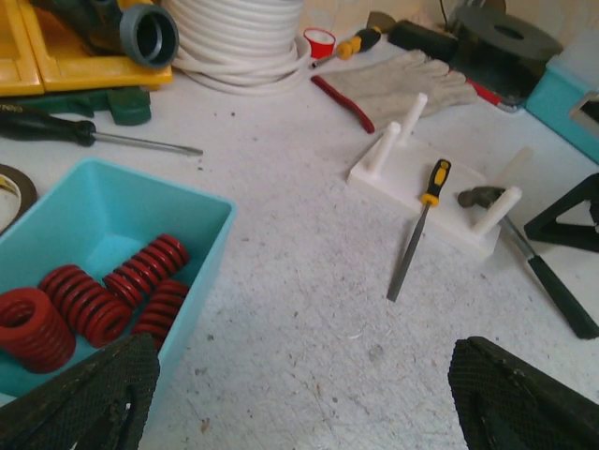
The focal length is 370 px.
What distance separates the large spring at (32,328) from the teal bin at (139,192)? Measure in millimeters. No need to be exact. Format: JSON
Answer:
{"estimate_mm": 104}
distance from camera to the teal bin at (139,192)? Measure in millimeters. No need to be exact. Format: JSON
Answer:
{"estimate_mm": 251}
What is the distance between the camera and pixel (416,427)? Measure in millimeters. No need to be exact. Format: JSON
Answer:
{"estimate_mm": 246}
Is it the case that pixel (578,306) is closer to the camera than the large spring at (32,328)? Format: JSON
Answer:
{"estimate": false}
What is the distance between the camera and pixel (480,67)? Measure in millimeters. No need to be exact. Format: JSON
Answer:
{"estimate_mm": 633}
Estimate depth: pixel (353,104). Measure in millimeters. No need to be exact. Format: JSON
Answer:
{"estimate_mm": 463}
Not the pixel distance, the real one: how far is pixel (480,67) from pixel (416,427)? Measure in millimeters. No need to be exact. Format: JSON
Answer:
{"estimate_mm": 615}
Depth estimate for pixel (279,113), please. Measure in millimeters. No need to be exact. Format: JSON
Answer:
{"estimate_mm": 444}
